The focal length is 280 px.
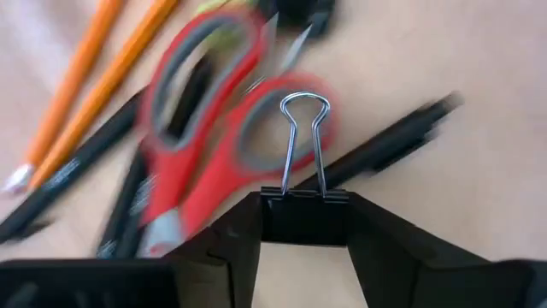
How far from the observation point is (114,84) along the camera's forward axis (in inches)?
5.48

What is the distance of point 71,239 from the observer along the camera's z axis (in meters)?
0.15

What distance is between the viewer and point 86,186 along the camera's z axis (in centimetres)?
14.6

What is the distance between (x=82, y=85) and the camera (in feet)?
0.47

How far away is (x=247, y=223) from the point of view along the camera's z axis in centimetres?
7.6

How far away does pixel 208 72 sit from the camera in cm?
12.0

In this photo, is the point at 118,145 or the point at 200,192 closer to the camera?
the point at 200,192

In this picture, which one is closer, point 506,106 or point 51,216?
point 506,106

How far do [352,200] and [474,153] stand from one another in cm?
6.0

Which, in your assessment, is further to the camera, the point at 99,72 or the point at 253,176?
the point at 99,72

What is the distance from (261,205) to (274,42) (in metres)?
0.07

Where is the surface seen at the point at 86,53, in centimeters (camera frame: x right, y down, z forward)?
(-9.7, -5.2, 14.0)

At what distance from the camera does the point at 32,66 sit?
15.0 cm

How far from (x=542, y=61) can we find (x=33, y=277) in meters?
0.16

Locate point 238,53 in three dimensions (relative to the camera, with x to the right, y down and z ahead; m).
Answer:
(-0.015, -0.043, 0.116)

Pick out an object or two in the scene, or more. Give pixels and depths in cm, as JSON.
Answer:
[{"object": "small black binder clip", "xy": [304, 217], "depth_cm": 9.9}, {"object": "red-handled scissors", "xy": [222, 166], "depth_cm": 11.7}]

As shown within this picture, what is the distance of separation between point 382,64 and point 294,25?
42mm

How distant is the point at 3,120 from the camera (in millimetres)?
155
